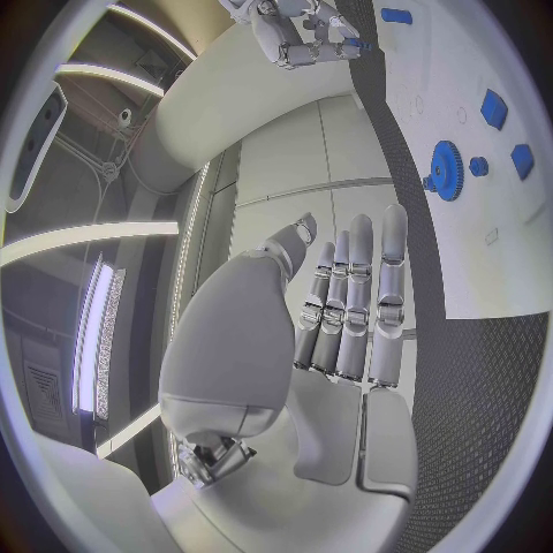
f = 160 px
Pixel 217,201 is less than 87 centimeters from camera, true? nope
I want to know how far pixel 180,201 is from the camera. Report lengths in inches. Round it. 58
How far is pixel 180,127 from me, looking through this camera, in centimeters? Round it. 92
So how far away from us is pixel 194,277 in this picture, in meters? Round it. 1.68
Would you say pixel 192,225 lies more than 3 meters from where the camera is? nope
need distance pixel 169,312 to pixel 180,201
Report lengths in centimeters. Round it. 99
